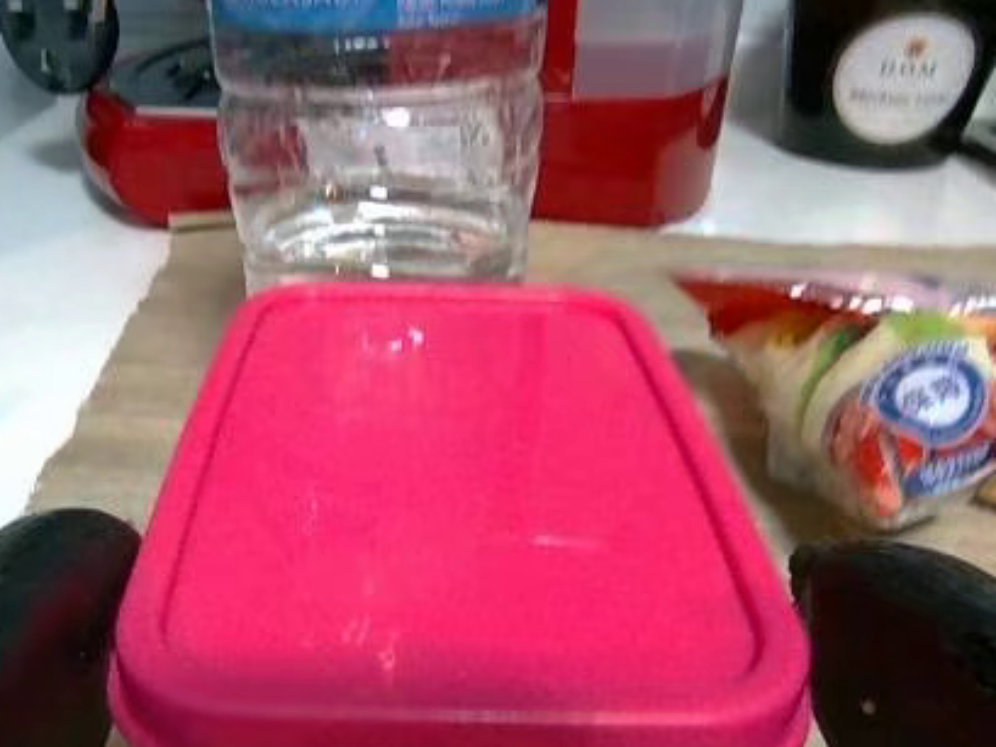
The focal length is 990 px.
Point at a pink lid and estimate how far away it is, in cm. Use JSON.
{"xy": [454, 560], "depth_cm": 9.6}
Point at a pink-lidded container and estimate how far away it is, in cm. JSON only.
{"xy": [459, 670], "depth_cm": 8.3}
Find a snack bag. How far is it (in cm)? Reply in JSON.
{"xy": [892, 380], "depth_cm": 18.9}
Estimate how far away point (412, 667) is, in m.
0.08
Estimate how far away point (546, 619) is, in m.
0.09
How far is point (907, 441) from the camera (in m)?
0.18
